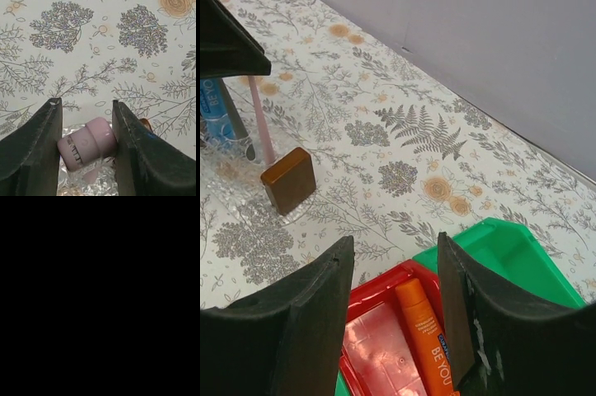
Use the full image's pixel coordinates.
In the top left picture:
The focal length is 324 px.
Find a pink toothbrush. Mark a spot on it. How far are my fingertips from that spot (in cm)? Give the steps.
Where the fingertips would meet: pixel (87, 107), depth ≈ 14.9 cm
Pink toothbrush: pixel (85, 144), depth ≈ 12.2 cm
Forward = object depth − fingertip depth = 12.2 − 14.9 = -2.7 cm
Right of the fingertips ≈ -0.1 cm
Down from the fingertips ≈ 1.1 cm
Straight-line distance = √(forward² + right² + down²) = √((-2.7)² + (-0.1)² + 1.1²) = 2.9 cm
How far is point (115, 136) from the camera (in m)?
0.126
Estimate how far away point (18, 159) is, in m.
0.081
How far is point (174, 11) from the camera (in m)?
0.377
